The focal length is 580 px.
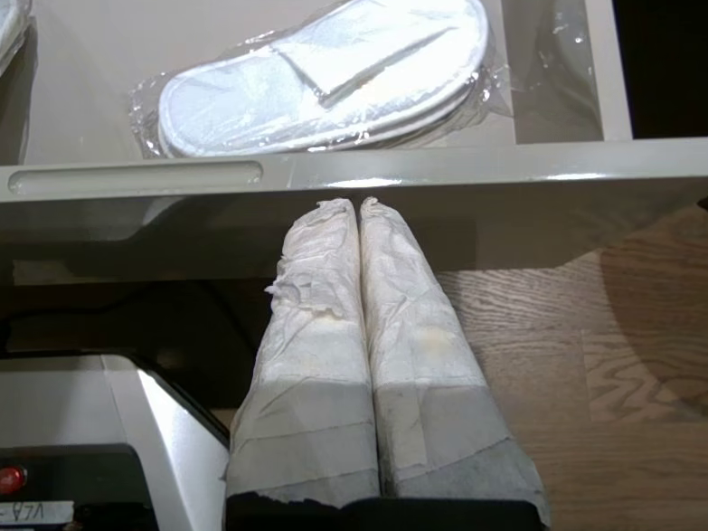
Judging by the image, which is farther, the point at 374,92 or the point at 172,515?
the point at 172,515

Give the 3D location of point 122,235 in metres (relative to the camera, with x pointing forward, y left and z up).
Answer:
(0.306, 0.125, 0.016)

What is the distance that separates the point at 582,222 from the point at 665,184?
0.175 ft

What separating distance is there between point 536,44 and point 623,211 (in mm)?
166

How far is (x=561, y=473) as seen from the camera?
2.602 ft

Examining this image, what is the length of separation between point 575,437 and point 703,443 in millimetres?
171

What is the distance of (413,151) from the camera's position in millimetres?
266

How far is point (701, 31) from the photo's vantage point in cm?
93.4

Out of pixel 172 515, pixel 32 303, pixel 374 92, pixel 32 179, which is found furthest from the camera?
pixel 32 303

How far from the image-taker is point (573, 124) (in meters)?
0.364

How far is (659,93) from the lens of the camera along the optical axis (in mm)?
911

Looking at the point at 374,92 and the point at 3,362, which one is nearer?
the point at 374,92

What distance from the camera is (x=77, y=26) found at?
0.503m

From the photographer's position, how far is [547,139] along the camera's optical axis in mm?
408

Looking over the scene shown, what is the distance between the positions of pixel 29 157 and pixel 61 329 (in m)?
0.417

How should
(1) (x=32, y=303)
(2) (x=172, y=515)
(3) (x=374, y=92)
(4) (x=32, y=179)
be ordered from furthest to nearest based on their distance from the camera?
(1) (x=32, y=303), (2) (x=172, y=515), (3) (x=374, y=92), (4) (x=32, y=179)

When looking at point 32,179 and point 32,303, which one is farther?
point 32,303

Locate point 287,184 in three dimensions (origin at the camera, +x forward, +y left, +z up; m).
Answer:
(0.260, 0.030, 0.037)

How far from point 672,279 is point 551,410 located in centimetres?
25.3

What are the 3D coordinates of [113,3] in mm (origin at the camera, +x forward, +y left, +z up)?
(507, 219, 239)

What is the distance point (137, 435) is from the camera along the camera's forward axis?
562mm

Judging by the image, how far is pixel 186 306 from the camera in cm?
83.9

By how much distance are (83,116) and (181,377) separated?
1.444ft
